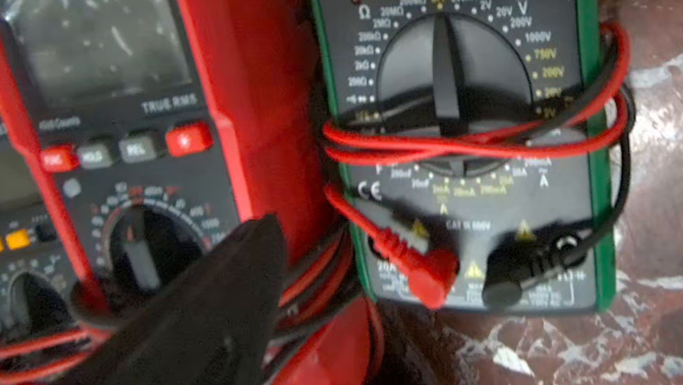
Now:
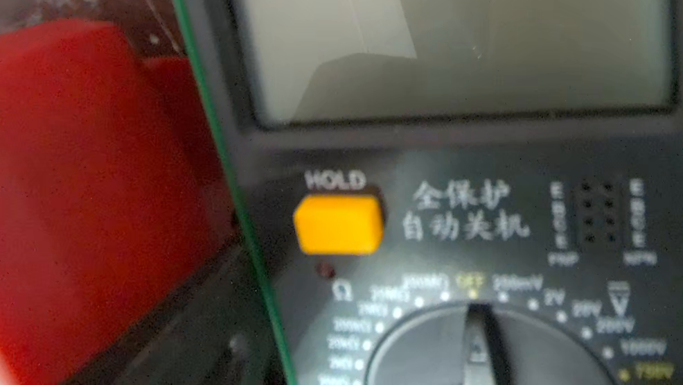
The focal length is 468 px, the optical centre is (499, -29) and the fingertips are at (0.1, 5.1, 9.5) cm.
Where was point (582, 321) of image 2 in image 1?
[502, 20]
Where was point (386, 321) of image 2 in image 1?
[389, 31]
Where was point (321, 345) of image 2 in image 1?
[351, 52]
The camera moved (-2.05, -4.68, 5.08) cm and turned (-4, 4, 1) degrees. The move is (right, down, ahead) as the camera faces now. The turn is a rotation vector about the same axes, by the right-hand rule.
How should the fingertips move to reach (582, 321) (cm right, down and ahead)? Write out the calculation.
Same point in image 1: (502, 20)
Lens distortion: small
Corrected for the turn = (502, 20) rotated by (4, -4, -1) degrees = (470, -13)
Parallax in y = -13 − 321 = -334 px
Pixels from centre = -13 − (-29) = 16 px
Depth = (focal length × move down − pixels from centre × move ahead) ÷ parallax = (468 × (-4.68) − 16 × 5.08) ÷ (-334) = (-2190.24 − 81.28) ÷ (-334) = -2271.52 ÷ (-334) = 6.8 cm
Right of the camera ≈ 1.2 cm
Down from the camera ≈ 4.7 cm
From the fingertips = (right, down, depth) − fingertips = (1.2, 4.7, 6.8) − (0.1, 5.1, 9.5) = (1.1, -0.4, -2.7) cm
Between the fingers? maybe
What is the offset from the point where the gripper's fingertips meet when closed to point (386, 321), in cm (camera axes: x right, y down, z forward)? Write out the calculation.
Same point in image 1: (389, 31)
Lens distortion: small
Corrected for the turn = (389, 31) rotated by (4, -4, -1) degrees = (356, 1)
Parallax in y = 1 − 321 = -320 px
Pixels from centre = 1 − (-29) = 30 px
Depth = (focal length × move down − pixels from centre × move ahead) ÷ parallax = (468 × (-4.68) − 30 × 5.08) ÷ (-320) = (-2190.24 − 152.4) ÷ (-320) = -2342.64 ÷ (-320) = 7.3 cm
Right of the camera ≈ -1.8 cm
Down from the camera ≈ 5.1 cm
From the fingertips = (right, down, depth) − fingertips = (-1.8, 5.1, 7.3) − (0.1, 5.1, 9.5) = (-1.9, 0.0, -2.2) cm
Between the fingers? yes
